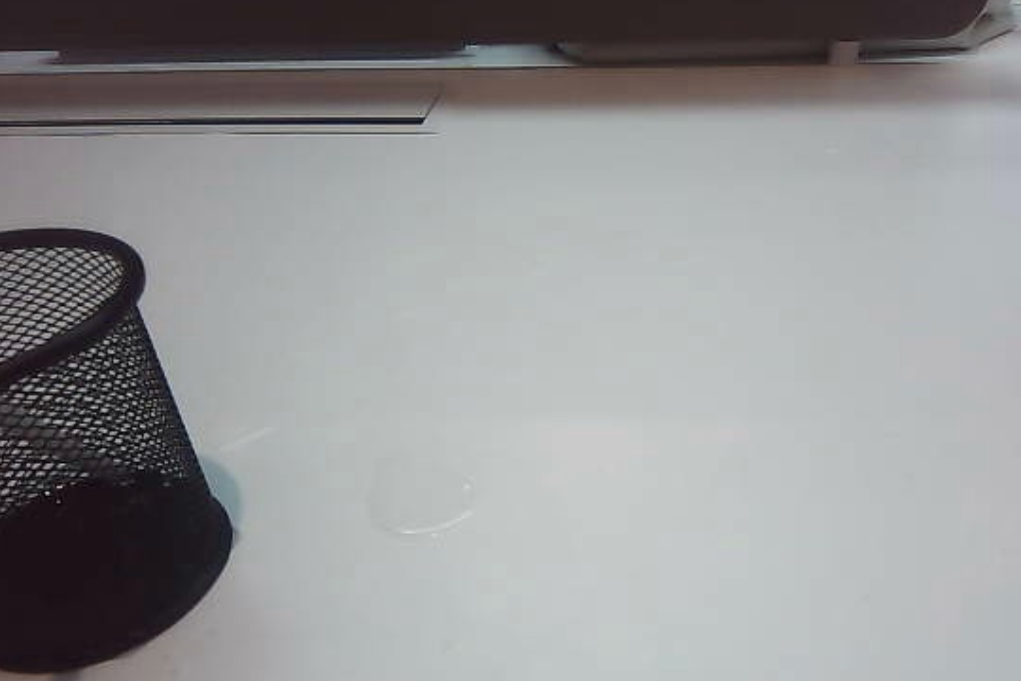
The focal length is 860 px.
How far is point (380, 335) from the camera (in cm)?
39.3
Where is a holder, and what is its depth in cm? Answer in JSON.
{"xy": [67, 464], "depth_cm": 23.3}
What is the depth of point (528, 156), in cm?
56.9
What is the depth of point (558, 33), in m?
0.714
